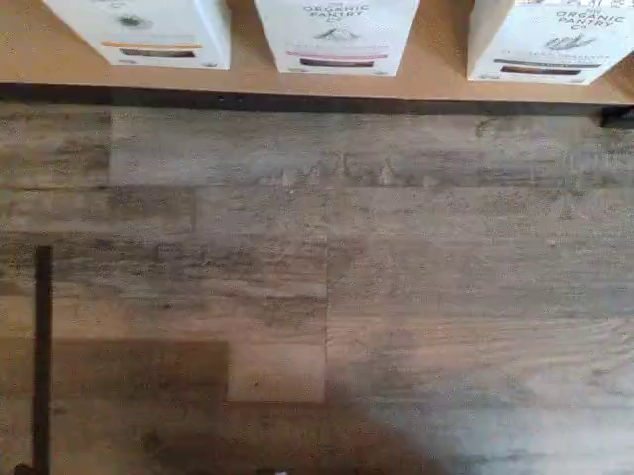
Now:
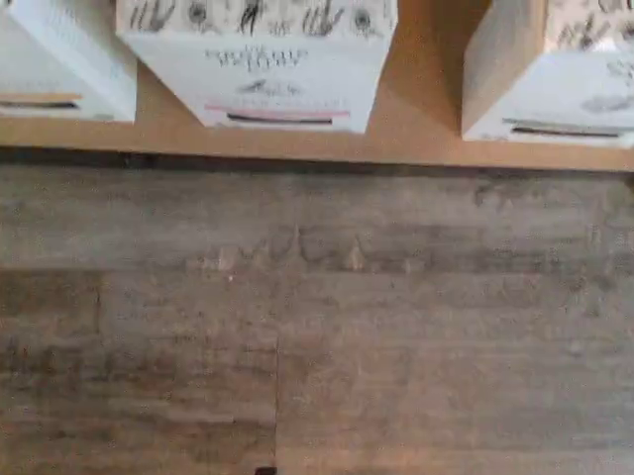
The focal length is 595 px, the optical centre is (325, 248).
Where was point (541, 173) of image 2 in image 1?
[527, 111]
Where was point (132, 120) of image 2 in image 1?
[227, 68]
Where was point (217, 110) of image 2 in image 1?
[294, 56]
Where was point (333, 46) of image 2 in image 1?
[384, 1]
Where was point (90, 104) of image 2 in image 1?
[205, 53]
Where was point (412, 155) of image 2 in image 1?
[430, 93]
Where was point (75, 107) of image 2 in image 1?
[194, 56]
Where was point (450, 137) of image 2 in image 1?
[458, 78]
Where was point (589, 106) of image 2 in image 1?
[550, 46]
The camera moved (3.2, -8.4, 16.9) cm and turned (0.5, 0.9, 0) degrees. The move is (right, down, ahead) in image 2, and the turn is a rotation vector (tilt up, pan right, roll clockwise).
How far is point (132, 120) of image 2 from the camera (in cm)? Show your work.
Match in image 1: (227, 68)
Lens distortion: small
Without the rotation = (227, 68) rotated by (-0.5, -0.9, 0) degrees = (218, 73)
Shift in x = 218 - 132 = 86 px
Pixels from centre = 218 - 325 = -107 px
Depth = (focal length * move right - pixels from centre * move ahead) / shift = (595 * 3.2 - (-107) * 16.9) / 86 = (1904 - (-1808.3)) / 86 = 3712.3 / 86 = 43.2 cm
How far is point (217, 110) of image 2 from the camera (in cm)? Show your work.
Match in image 1: (294, 56)
Lens distortion: small
Without the rotation = (294, 56) rotated by (-0.5, -0.9, 0) degrees = (285, 62)
Shift in x = 285 - 217 = 68 px
Pixels from centre = 285 - 325 = -40 px
Depth = (focal length * move right - pixels from centre * move ahead) / shift = (595 * 3.2 - (-40) * 16.9) / 68 = (1904 - (-676)) / 68 = 2580 / 68 = 37.9 cm
